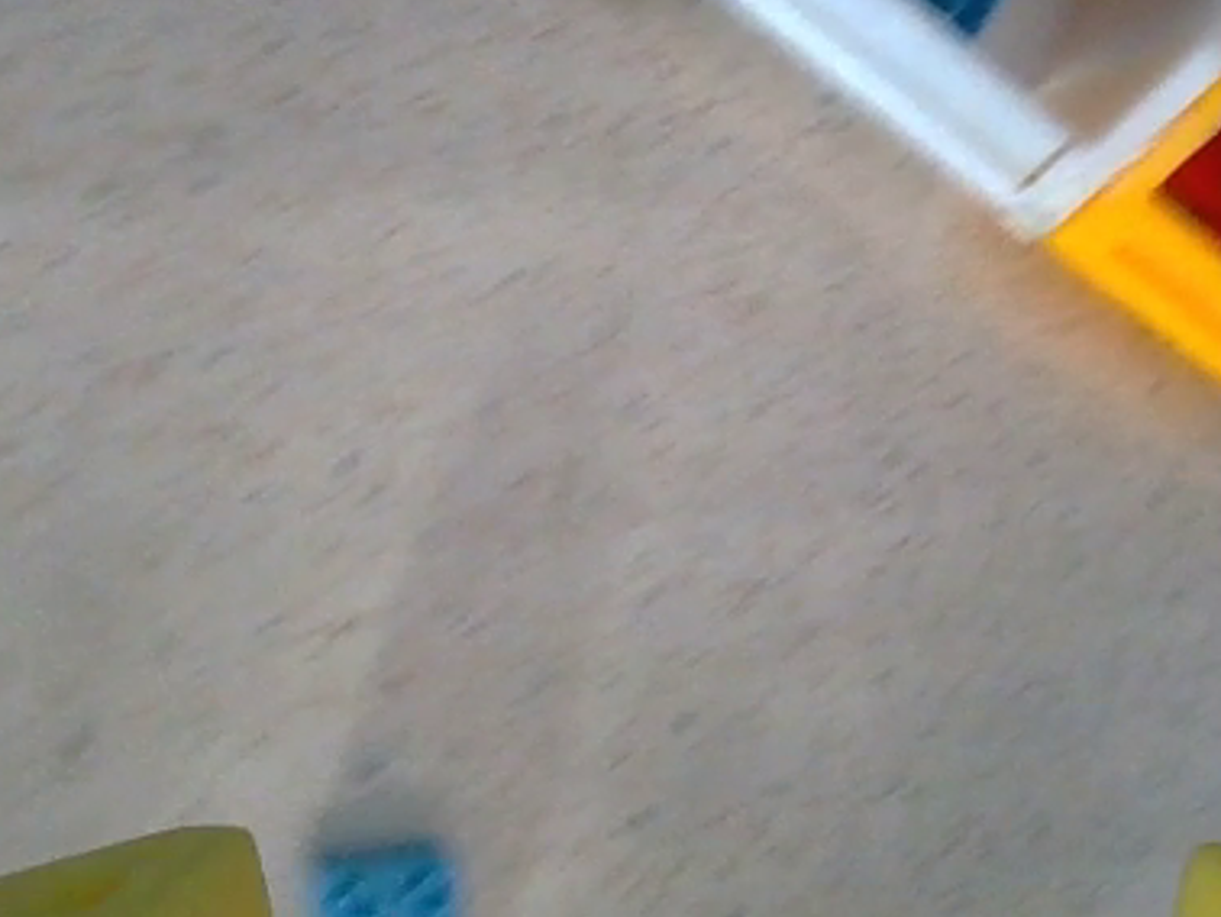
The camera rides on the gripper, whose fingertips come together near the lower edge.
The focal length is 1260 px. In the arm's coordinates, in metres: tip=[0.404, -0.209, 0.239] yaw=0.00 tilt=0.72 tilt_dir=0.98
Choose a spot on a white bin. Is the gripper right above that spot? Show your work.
White bin: at (912, 72)
Spot straight below the gripper: (306, 678)
Error right in the image ≈ 0.142 m
Error up in the image ≈ 0.156 m
Image right, in the arm's axes = (cos(yaw), sin(yaw)) = (cos(0.00), sin(0.00)) = (1.000, 0.000)
Image up, in the arm's axes = (-sin(yaw), cos(yaw)) = (0.000, 1.000)
Move = error right × image right + error up × image up = 0.142 × (1.000, 0.000) + 0.156 × (0.000, 1.000) = (0.142, 0.156) m
Target = tip + move = (0.404, -0.209) + (0.142, 0.156) = (0.546, -0.053) m
Length of the move = √(0.142² + 0.156²) = 0.211 m
Lined up (within 0.02 m)? 0.211 ≥ 0.02, so no
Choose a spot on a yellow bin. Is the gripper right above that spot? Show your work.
Yellow bin: at (1187, 288)
Spot straight below the gripper: (306, 678)
Error right in the image ≈ 0.237 m
Error up in the image ≈ 0.108 m
Image right, in the arm's axes = (cos(yaw), sin(yaw)) = (cos(0.00), sin(0.00)) = (1.000, 0.000)
Image up, in the arm's axes = (-sin(yaw), cos(yaw)) = (0.000, 1.000)
Move = error right × image right + error up × image up = 0.237 × (1.000, 0.000) + 0.108 × (0.000, 1.000) = (0.237, 0.108) m
Target = tip + move = (0.404, -0.209) + (0.237, 0.108) = (0.641, -0.101) m
Length of the move = √(0.237² + 0.108²) = 0.260 m
Lined up (within 0.02 m)? 0.260 ≥ 0.02, so no
